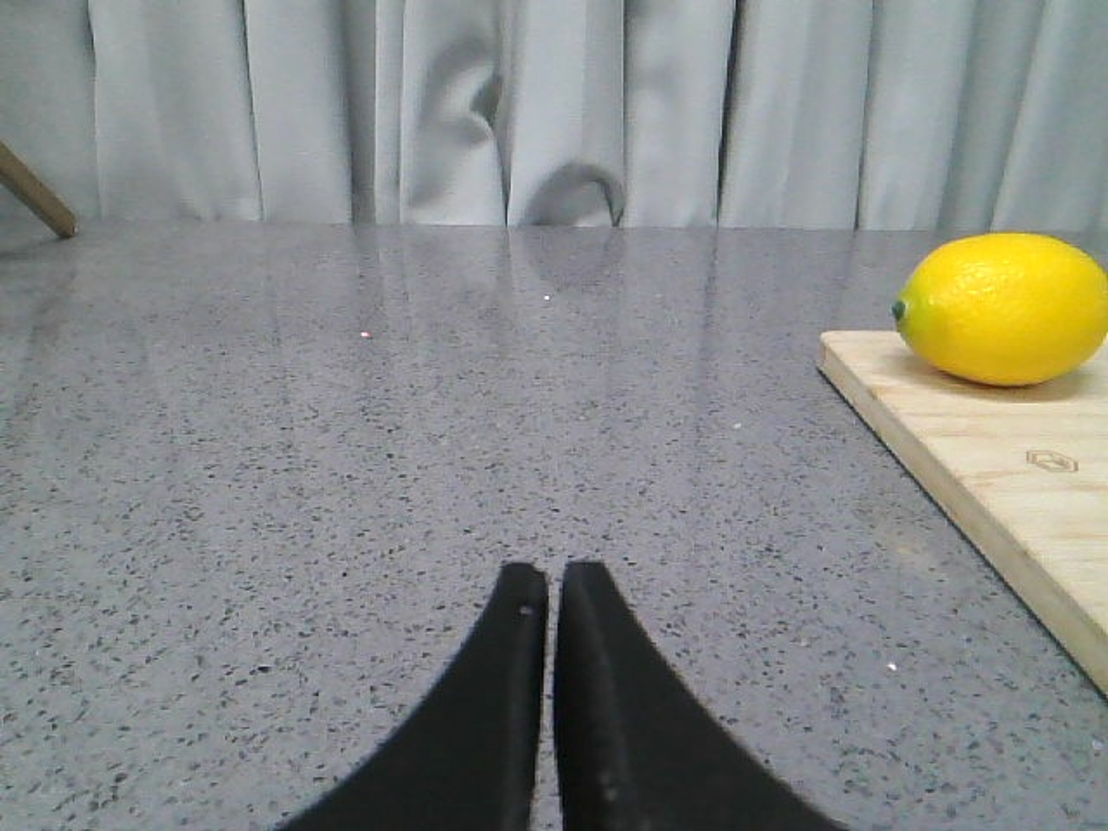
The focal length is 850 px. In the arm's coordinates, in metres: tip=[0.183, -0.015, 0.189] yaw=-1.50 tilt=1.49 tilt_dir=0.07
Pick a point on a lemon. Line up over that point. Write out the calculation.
Lemon: pixel (1008, 310)
Spot straight below the gripper: below the picture
Offset right in the picture ≈ 0.184 m
Offset up in the picture ≈ 0.226 m
Picture right, in the arm's axes = (cos(yaw), sin(yaw)) = (cos(-1.50), sin(-1.50)) = (0.071, -0.997)
Picture up, in the arm's axes = (-sin(yaw), cos(yaw)) = (0.997, 0.071)
Move = offset right × picture right + offset up × picture up = 0.184 × (0.071, -0.997) + 0.226 × (0.997, 0.071) = (0.238, -0.167) m
New position = tip + move = (0.183, -0.015) + (0.238, -0.167) = (0.421, -0.182) m
Distance to move = √(0.238² + (-0.167)²) = 0.291 m
Lined up before moving (within 0.02 m)? 0.291 ≥ 0.02, so no
